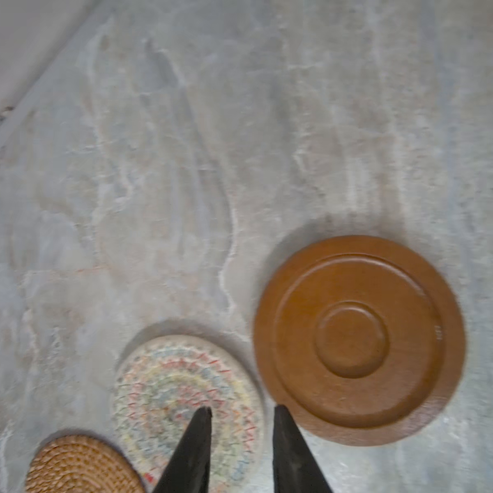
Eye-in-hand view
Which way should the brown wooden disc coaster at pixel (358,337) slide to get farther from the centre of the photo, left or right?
right
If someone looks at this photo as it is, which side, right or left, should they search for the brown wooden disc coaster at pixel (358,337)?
right
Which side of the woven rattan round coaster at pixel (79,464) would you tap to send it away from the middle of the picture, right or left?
right
